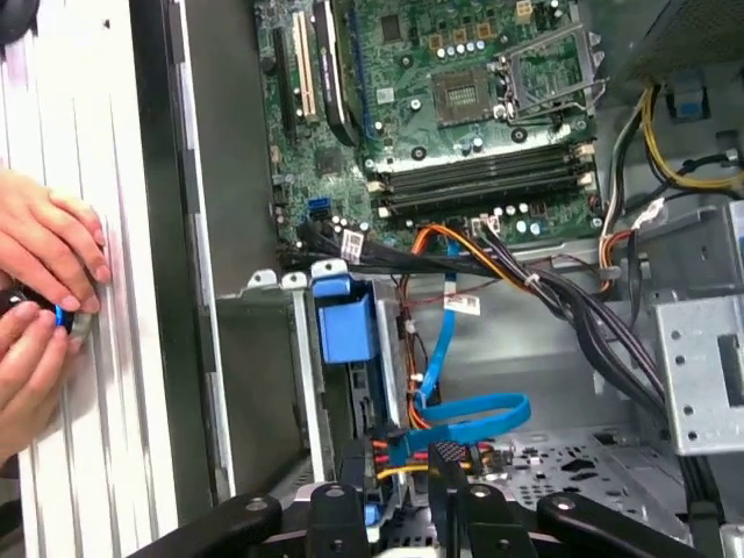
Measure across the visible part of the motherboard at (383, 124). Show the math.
Real size ≈ 25.3 cm
Edges: (267, 124), (593, 124)
Apparent size = 593 − 267 = 326 px
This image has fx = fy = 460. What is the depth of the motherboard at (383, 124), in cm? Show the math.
Depth = focal length × real size ÷ apparent size = 460 × 25.3 ÷ 326 = 35.7 cm
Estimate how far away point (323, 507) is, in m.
0.103
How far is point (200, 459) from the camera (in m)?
0.210
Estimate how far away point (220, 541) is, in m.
0.093
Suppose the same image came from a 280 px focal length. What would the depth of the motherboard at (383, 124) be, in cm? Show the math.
Depth = focal length × real size ÷ apparent size = 280 × 25.3 ÷ 326 = 21.7 cm
